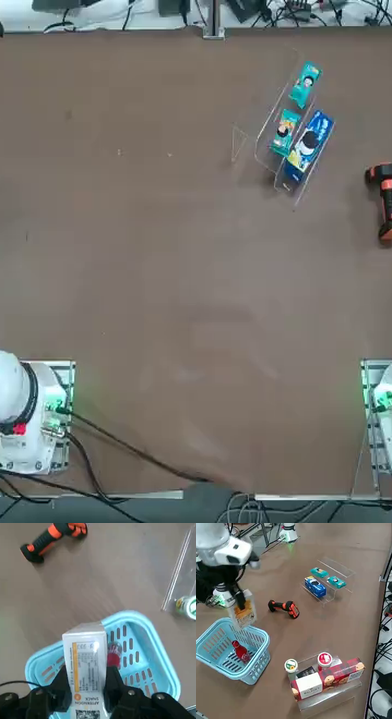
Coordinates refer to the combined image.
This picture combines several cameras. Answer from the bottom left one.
| the cookies near 87,664 vs pixel 65,547 nearer | cookies near 87,664 |
| pixel 123,662 camera depth (cm) | 52.0 |
| camera-nearest of pixel 153,685 and pixel 125,582 | pixel 153,685 |
| pixel 176,659 camera depth (cm) | 49.0 |
| lens-to-pixel 104,566 distance (cm) | 48.9 |
| pixel 130,677 camera depth (cm) | 48.5 |
| point-to-point distance pixel 176,659–pixel 123,662 (cm) | 16.9 |
